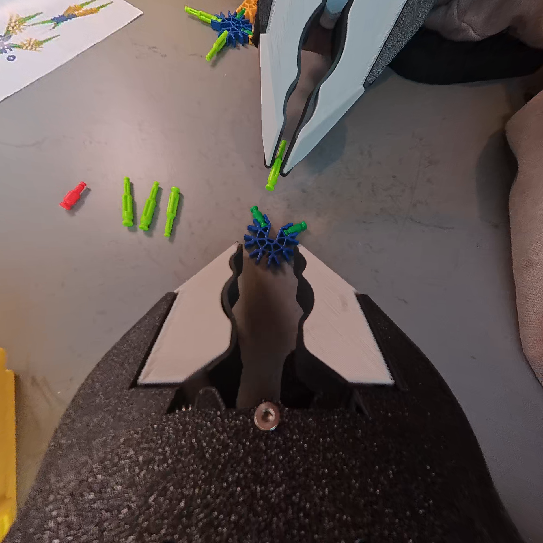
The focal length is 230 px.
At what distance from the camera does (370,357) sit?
70 millimetres

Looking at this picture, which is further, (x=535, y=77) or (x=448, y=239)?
(x=535, y=77)

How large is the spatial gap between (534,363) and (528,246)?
0.255ft

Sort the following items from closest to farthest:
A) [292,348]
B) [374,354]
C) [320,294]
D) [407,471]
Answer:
[407,471]
[374,354]
[320,294]
[292,348]

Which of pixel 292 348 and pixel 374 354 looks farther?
pixel 292 348

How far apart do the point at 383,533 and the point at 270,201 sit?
166 mm

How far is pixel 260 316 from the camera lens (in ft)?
0.486

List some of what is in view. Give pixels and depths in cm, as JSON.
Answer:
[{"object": "bench", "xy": [411, 205], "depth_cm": 18.0}]

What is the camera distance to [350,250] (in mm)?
166

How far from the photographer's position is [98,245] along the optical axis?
152 millimetres

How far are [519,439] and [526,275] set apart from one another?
10.3cm

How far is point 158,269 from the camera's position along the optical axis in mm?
151

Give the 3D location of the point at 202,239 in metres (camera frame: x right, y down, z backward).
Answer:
(-0.048, -0.023, -0.159)

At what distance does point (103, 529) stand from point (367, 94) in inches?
11.45

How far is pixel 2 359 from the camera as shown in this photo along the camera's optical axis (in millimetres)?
106

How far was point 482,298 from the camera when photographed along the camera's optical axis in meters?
0.163

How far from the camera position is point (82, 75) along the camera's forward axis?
18.9cm

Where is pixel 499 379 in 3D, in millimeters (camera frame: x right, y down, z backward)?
(148, 70, -148)
